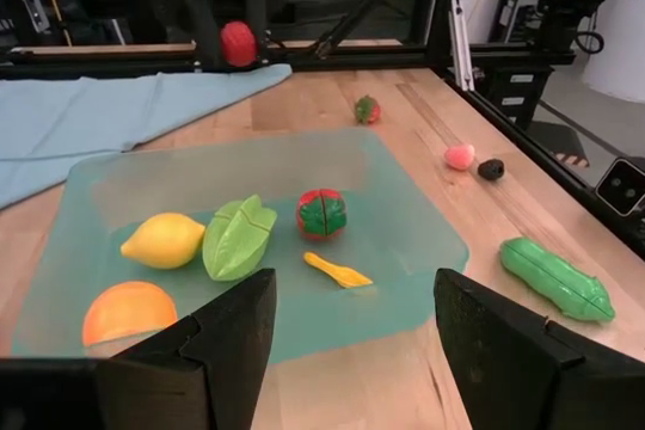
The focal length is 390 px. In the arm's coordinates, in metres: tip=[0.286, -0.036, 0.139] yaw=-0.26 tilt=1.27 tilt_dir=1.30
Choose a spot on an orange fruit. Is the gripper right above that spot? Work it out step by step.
Orange fruit: at (131, 309)
Where the gripper would land: below the picture
Offset right in the picture ≈ -0.115 m
Offset up in the picture ≈ 0.066 m
Picture right, in the arm's axes = (cos(yaw), sin(yaw)) = (cos(-0.26), sin(-0.26)) = (0.966, -0.257)
Picture up, in the arm's axes = (-sin(yaw), cos(yaw)) = (0.257, 0.966)
Move = offset right × picture right + offset up × picture up = -0.115 × (0.966, -0.257) + 0.066 × (0.257, 0.966) = (-0.094, 0.093) m
Target = tip + move = (0.286, -0.036) + (-0.094, 0.093) = (0.192, 0.057) m
Length of the move = √((-0.094)² + 0.093²) = 0.132 m
Lined up (within 0.02 m)? 0.132 ≥ 0.02, so no
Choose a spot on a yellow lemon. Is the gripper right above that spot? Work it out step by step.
Yellow lemon: at (160, 245)
Where the gripper would land: below the picture
Offset right in the picture ≈ -0.126 m
Offset up in the picture ≈ 0.139 m
Picture right, in the arm's axes = (cos(yaw), sin(yaw)) = (cos(-0.26), sin(-0.26)) = (0.966, -0.257)
Picture up, in the arm's axes = (-sin(yaw), cos(yaw)) = (0.257, 0.966)
Move = offset right × picture right + offset up × picture up = -0.126 × (0.966, -0.257) + 0.139 × (0.257, 0.966) = (-0.086, 0.167) m
Target = tip + move = (0.286, -0.036) + (-0.086, 0.167) = (0.200, 0.131) m
Length of the move = √((-0.086)² + 0.167²) = 0.188 m
Lined up (within 0.02 m)? 0.188 ≥ 0.02, so no
